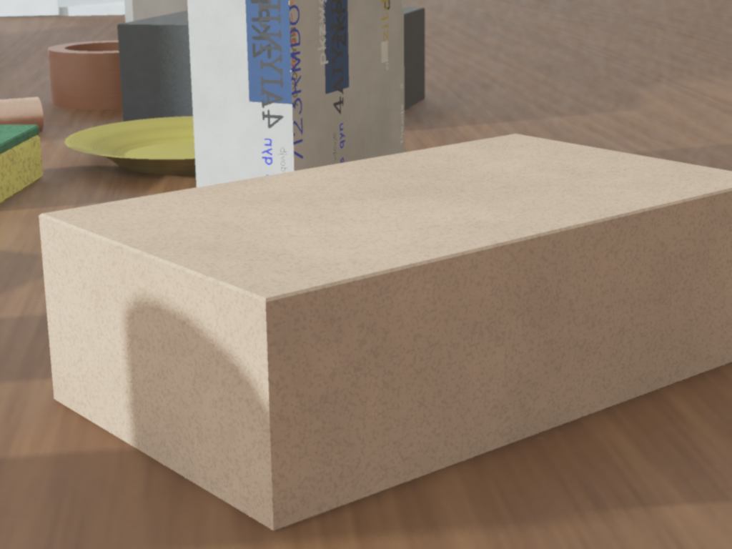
the box at x=384, y=312 depth (from camera)	0.38 metres
camera distance pixel x=67, y=353 minus pixel x=394, y=411	0.06 metres
camera-to-pixel x=515, y=481 distance	0.40 metres
pixel x=104, y=252 depth estimate	0.42 metres
the box at x=384, y=312 to pixel x=104, y=252 straight line	0.10 metres
